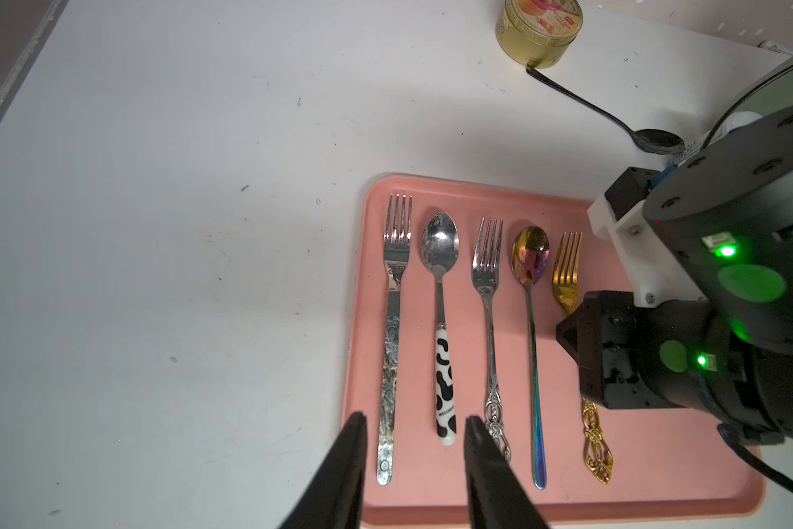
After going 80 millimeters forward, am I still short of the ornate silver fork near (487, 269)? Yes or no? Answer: Yes.
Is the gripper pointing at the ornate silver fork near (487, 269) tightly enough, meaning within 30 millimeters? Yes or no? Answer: No.
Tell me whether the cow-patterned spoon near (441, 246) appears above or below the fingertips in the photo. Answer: Above.
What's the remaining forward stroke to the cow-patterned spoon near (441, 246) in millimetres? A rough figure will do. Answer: About 185 millimeters.
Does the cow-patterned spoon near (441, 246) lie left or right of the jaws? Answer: Right.
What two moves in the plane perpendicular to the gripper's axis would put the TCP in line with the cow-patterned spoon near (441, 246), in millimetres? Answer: 21 millimeters to the right and 26 millimeters down.
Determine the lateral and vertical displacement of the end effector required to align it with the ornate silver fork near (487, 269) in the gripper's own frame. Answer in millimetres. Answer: 67 millimeters to the right and 52 millimeters down.
